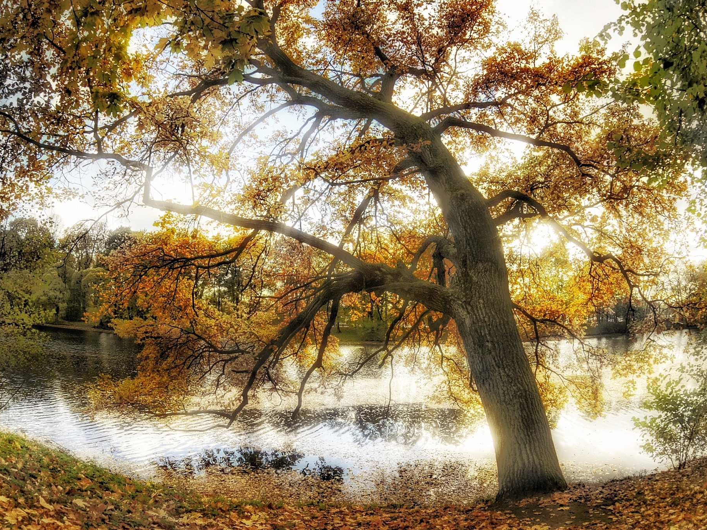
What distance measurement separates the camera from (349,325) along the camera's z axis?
3932 cm

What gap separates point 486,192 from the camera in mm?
11428

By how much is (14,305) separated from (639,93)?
16.2 m

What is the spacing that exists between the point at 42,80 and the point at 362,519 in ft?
21.4

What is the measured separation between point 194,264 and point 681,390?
9077 mm

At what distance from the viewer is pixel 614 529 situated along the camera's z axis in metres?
4.14

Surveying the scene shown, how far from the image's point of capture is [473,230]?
6103mm

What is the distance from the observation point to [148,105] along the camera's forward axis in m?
5.50

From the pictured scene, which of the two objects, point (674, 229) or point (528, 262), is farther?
point (528, 262)

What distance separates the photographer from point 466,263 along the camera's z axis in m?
6.03

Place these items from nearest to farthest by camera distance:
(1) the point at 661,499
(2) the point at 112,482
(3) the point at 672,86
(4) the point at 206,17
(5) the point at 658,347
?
(4) the point at 206,17, (3) the point at 672,86, (1) the point at 661,499, (2) the point at 112,482, (5) the point at 658,347

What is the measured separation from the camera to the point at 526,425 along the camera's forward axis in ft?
17.7

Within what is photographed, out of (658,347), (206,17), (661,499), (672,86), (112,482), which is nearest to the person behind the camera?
(206,17)

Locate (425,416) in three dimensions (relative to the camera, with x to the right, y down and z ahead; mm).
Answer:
(3287, 6916, 19472)

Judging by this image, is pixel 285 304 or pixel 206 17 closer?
pixel 206 17

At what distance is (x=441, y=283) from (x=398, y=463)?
898 cm

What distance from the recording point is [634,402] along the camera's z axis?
1911 centimetres

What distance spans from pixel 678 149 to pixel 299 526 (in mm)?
6620

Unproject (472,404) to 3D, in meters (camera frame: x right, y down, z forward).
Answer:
(3.64, 4.31, 13.16)

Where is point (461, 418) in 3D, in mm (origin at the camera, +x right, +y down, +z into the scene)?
(4799, 6836, 18956)

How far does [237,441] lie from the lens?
607 inches

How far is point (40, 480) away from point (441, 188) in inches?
261
